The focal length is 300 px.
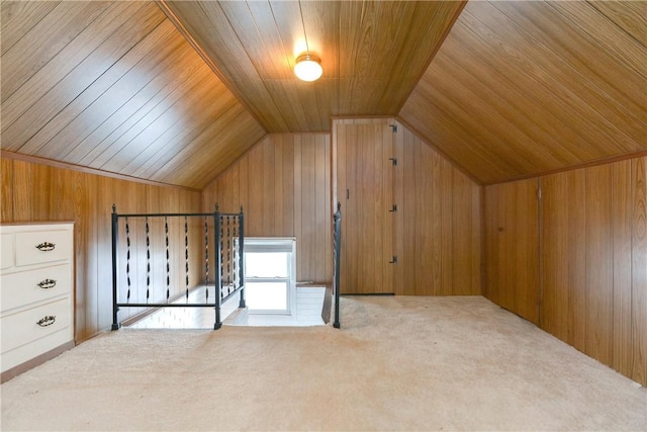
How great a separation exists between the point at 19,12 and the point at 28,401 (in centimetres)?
174

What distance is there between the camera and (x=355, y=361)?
5.94 ft

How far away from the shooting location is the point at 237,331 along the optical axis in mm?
2240

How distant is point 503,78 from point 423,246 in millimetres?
1967

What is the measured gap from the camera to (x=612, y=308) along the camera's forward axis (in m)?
1.73

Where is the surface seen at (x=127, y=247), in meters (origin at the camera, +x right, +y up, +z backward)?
(-1.69, -0.27, -2.55)

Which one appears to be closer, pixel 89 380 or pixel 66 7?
pixel 66 7

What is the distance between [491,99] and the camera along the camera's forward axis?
203 cm

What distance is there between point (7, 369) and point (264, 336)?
138cm

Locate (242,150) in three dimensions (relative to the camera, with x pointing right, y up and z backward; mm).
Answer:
(-1064, 859, -3865)

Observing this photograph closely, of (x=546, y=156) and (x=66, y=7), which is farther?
(x=546, y=156)

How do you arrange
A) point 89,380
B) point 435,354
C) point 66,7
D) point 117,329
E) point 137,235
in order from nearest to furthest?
point 66,7 → point 89,380 → point 435,354 → point 117,329 → point 137,235

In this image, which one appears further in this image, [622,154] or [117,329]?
[117,329]

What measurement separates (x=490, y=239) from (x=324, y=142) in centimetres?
234

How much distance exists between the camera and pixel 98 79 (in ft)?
5.41

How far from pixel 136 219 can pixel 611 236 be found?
142 inches

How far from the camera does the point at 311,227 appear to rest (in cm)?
401

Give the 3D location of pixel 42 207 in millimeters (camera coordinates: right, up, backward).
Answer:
(-1735, 50, -1828)

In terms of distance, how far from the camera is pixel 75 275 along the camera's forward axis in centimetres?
200

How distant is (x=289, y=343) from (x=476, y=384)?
115cm

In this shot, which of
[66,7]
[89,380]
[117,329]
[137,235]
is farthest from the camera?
[137,235]

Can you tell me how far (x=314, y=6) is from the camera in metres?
1.62

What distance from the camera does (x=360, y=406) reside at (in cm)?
140
